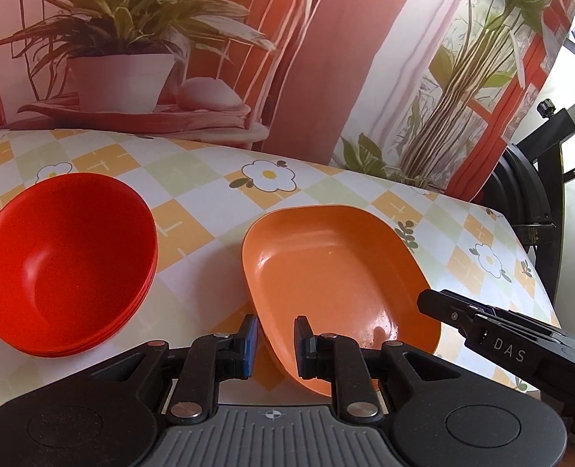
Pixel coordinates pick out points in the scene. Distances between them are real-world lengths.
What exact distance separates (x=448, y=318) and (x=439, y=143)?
1.405 feet

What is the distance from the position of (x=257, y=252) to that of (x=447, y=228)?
0.266 metres

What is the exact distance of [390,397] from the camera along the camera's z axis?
7.4cm

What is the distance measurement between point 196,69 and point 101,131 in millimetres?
142

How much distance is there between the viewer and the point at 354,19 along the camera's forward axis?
0.989 feet

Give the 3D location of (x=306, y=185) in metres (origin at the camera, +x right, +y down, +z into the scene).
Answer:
(0.020, -0.051, 0.312)

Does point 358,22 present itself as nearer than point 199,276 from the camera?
No

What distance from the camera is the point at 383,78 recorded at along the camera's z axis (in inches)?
15.09

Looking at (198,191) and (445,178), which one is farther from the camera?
(445,178)

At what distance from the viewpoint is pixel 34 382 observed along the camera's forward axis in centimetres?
11.7

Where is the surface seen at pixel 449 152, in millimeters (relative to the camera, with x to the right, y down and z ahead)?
(318, -162, 510)

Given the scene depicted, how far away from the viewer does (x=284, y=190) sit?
295 millimetres

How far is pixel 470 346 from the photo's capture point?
0.461 ft

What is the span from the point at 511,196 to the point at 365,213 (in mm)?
600

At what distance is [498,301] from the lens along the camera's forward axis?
293mm

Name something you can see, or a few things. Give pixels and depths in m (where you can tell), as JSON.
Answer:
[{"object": "black exercise bike", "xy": [539, 204]}, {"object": "orange oval plate", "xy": [335, 276], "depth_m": 0.239}]

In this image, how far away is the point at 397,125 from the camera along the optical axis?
1.497ft

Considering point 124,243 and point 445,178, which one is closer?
point 124,243
